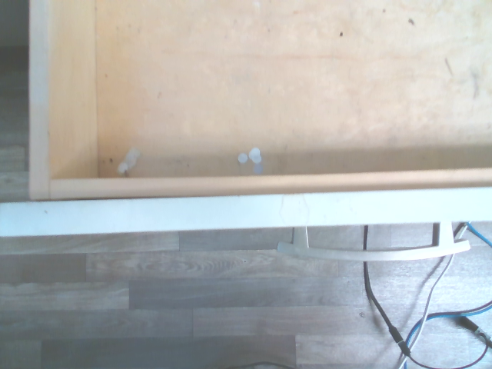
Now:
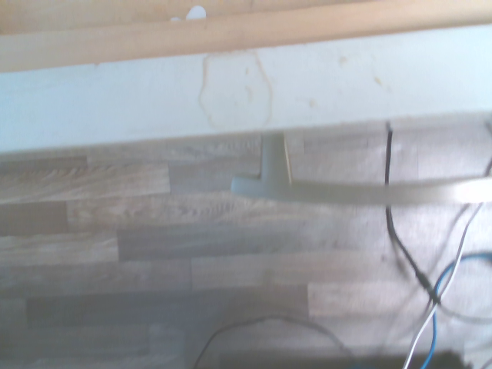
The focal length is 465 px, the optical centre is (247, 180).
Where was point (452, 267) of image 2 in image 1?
[420, 324]
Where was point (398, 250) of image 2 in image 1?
[374, 308]
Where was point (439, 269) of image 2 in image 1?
[409, 325]
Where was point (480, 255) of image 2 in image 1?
[445, 314]
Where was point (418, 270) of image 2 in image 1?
[391, 325]
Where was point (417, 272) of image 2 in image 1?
[391, 327]
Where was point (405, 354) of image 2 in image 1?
out of view
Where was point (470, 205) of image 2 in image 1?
[435, 270]
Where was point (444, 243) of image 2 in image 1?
[413, 302]
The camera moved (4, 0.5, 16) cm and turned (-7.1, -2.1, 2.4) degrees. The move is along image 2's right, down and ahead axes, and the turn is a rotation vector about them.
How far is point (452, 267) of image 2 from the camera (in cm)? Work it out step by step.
In image 1: (420, 324)
Lens distortion: small
Corrected for the turn = (420, 324) rotated by (7.1, 2.1, -2.4) degrees = (439, 257)
Parallax in x = 439 - 452 = -13 px
Pixels from centre = 439 - 247 = 192 px
Depth = (focal length · move right - pixels from centre · move ahead) / parallax = (465 · 4 - 192 · 16) / (-13) = (1860 - 3072) / (-13) = -1212 / (-13) = 93.2 cm
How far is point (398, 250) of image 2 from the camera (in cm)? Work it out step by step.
In image 1: (374, 308)
Lens distortion: small
Corrected for the turn = (374, 308) rotated by (7.1, 2.1, -2.4) degrees = (393, 243)
Parallax in y = 243 - 250 = -7 px, too small to triangulate
Depth ≈ 92.1 cm
